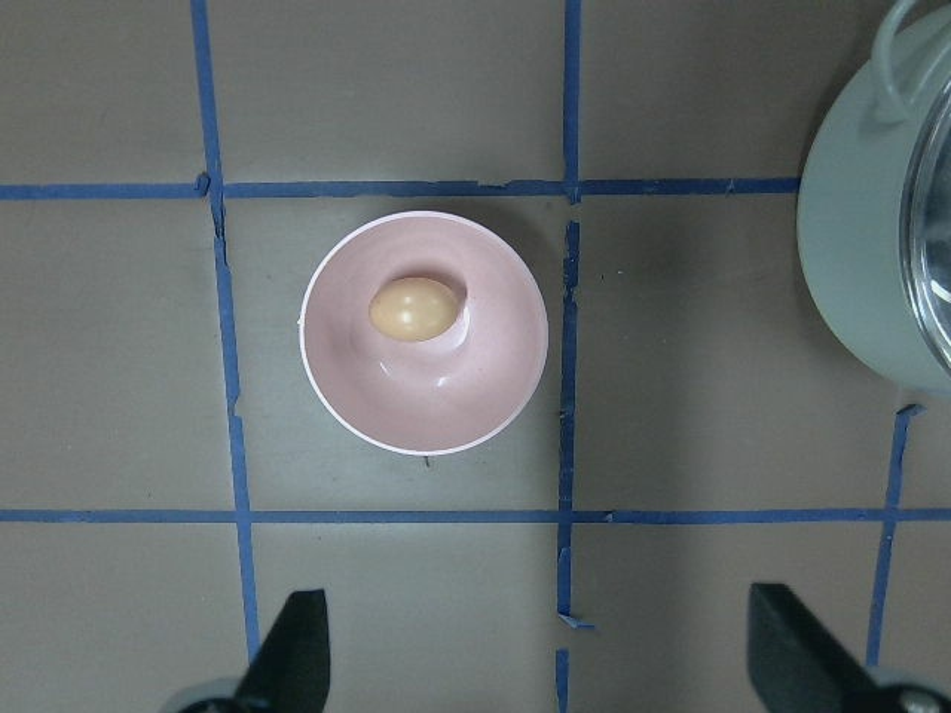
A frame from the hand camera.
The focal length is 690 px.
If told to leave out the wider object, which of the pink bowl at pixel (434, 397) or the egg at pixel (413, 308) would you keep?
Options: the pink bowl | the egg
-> the egg
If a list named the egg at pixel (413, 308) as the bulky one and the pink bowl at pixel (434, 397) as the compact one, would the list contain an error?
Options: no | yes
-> yes
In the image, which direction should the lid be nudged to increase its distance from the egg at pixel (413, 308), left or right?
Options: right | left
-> right
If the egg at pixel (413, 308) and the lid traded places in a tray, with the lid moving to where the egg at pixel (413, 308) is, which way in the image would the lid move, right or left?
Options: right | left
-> left
